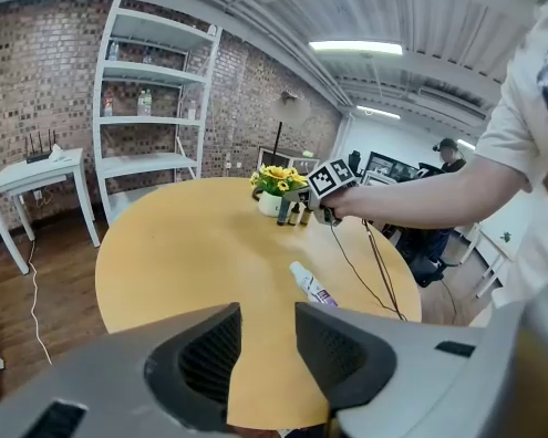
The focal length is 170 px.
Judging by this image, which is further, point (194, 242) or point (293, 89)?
point (293, 89)

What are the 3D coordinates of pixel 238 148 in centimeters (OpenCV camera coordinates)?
(-61.7, -123.9, 275.9)

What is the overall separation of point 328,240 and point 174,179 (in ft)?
7.395

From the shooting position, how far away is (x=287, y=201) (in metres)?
0.515

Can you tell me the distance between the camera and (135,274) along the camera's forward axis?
0.870 ft

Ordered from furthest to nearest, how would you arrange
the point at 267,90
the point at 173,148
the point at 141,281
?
the point at 267,90 → the point at 173,148 → the point at 141,281

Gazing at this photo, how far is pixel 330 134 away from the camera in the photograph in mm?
5416

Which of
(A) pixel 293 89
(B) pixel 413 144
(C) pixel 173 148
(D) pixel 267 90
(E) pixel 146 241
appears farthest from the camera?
(B) pixel 413 144

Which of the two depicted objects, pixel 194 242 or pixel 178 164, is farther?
pixel 178 164

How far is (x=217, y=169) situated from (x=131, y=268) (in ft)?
8.496

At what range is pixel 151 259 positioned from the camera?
0.310m

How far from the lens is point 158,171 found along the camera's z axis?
6.144ft

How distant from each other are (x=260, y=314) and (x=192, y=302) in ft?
0.410

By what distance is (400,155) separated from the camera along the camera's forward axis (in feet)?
14.425

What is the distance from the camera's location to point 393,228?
1.182 meters

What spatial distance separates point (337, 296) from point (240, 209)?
425mm

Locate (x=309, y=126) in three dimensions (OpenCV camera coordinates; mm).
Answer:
(981, -2526, 4177)

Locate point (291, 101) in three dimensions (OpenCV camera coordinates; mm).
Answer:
(68, -437, 540)

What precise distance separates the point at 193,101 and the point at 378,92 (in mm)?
4511

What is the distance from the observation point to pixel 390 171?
15.563ft

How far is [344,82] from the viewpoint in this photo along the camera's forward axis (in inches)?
136.31

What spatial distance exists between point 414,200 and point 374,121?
6.185m

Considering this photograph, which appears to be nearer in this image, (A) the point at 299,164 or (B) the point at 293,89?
(B) the point at 293,89
